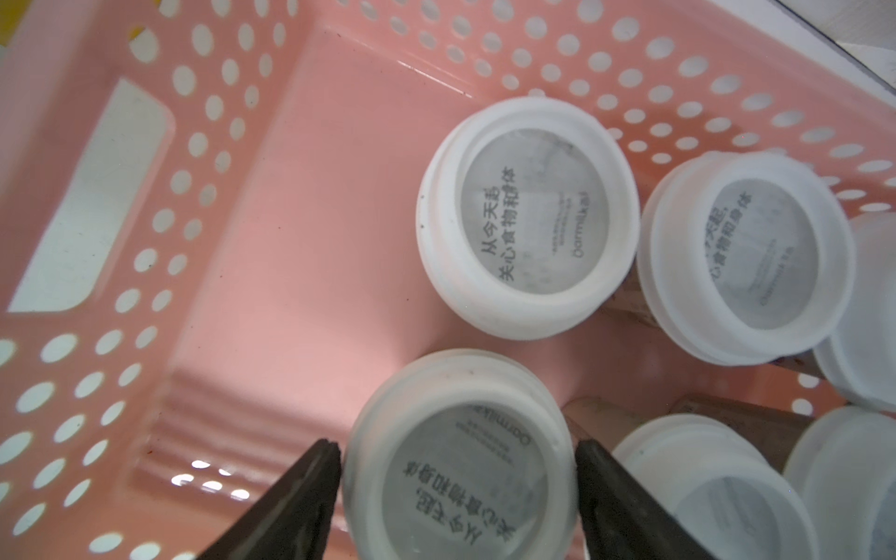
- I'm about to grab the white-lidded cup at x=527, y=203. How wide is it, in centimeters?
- Approx. 6.9 cm
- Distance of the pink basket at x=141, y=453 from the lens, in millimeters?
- Approx. 144 mm
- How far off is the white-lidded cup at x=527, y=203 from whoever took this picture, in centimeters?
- Approx. 9.8 cm
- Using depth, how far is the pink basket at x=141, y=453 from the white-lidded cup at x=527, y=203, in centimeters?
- Approx. 19.8 cm
